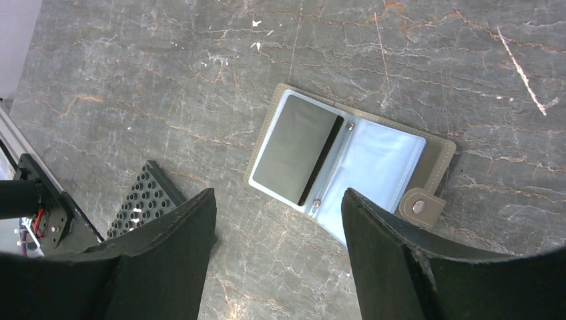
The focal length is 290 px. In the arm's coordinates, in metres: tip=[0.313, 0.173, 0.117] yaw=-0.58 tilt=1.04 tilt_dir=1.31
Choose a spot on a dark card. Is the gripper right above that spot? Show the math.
Dark card: pixel (297, 148)
Spot straight below the gripper: (340, 188)
Error right in the image ≈ -0.034 m
Error up in the image ≈ 0.035 m
Image right, in the arm's axes = (cos(yaw), sin(yaw)) = (cos(-0.58), sin(-0.58)) = (0.836, -0.548)
Image up, in the arm's axes = (-sin(yaw), cos(yaw)) = (0.548, 0.836)
Move = error right · image right + error up · image up = -0.034 · (0.836, -0.548) + 0.035 · (0.548, 0.836) = (-0.009, 0.048) m
Target = tip + move = (0.313, 0.173) + (-0.009, 0.048) = (0.304, 0.221) m
Length of the move = √((-0.009)² + 0.048²) = 0.049 m
Lined up (within 0.02 m)? 0.049 ≥ 0.02, so no
